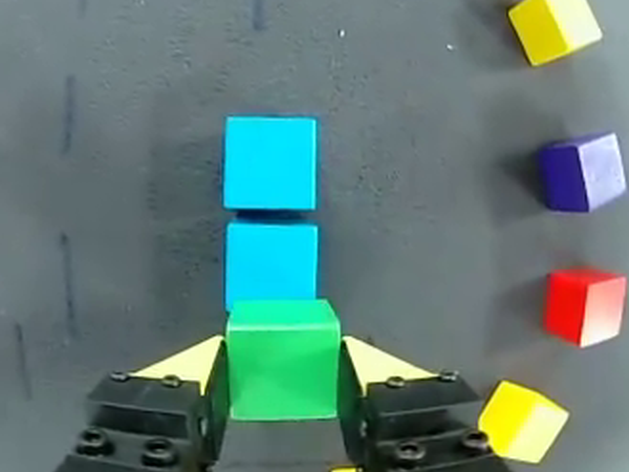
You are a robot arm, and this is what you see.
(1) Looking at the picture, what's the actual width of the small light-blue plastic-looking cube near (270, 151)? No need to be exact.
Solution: Looks like 3 cm.
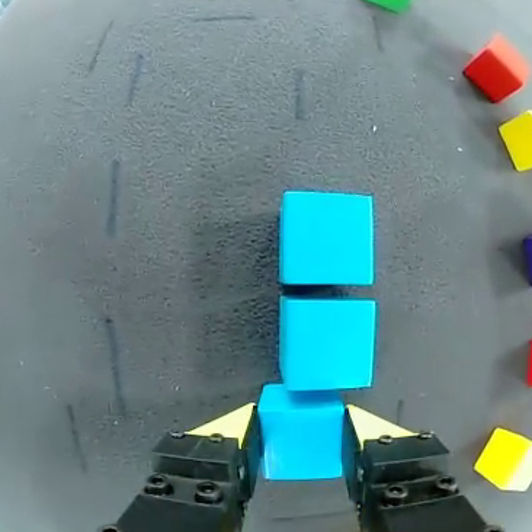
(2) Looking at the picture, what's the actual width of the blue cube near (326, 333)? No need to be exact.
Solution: Looks like 3 cm.
